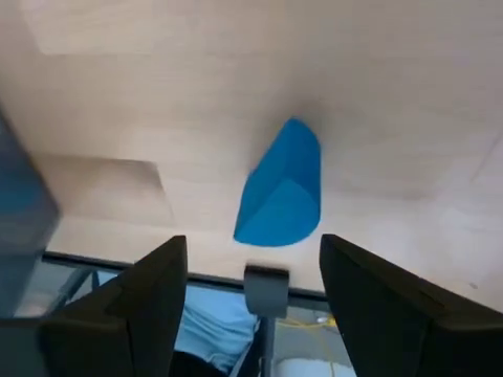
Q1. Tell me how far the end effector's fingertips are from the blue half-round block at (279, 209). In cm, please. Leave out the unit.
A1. 1.5

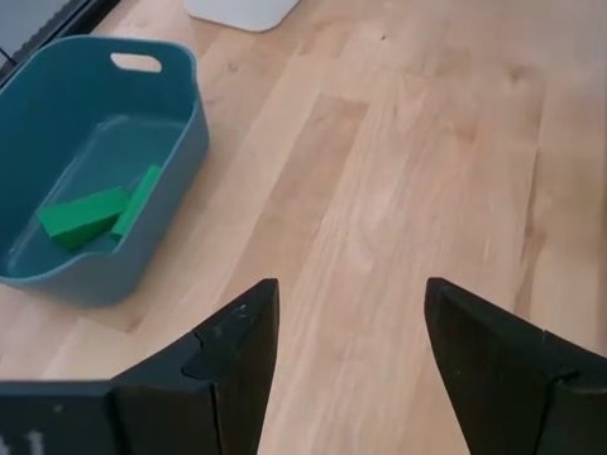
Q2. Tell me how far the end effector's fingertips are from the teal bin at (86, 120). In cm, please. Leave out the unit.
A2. 35.2

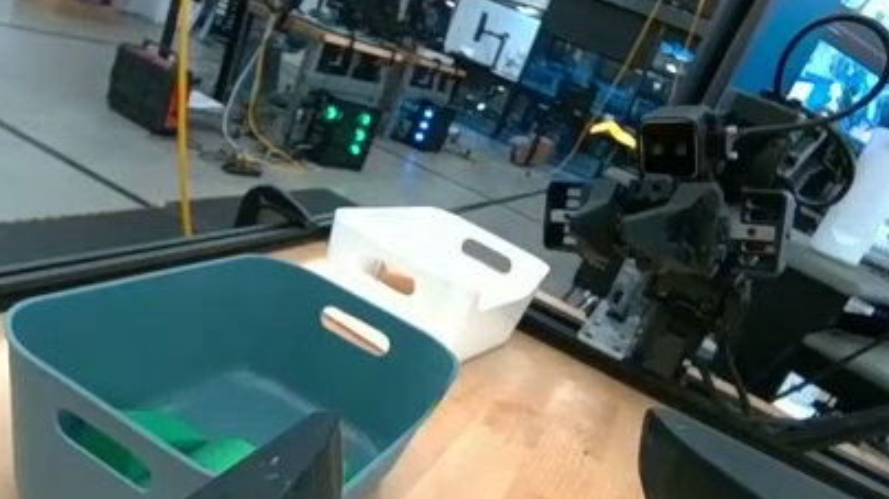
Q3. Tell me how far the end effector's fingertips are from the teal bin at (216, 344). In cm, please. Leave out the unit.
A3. 33.2

